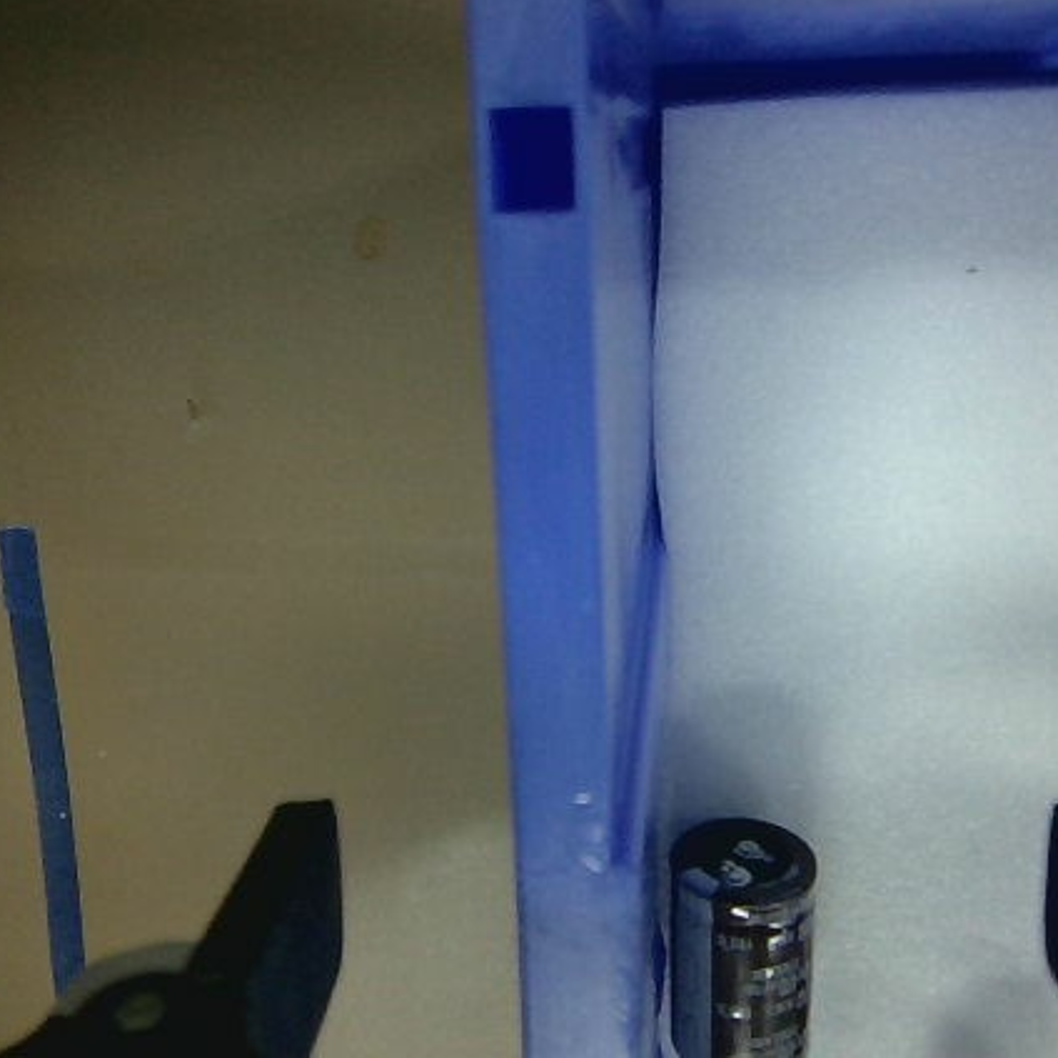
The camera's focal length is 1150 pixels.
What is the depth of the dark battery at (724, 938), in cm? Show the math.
Actual size ~ 2.9 cm
Edge pixels: (668, 936), (810, 942)
Size in the image = sqrt((810 - 668)**2 + (942 - 936)**2) = 142 px
Distance from the camera = focal length * actual size / size in the image = 1150 * 2.9 / 142 = 23.5 cm
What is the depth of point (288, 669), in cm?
28.1
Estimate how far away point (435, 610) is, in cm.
27.3
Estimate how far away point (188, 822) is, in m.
0.295
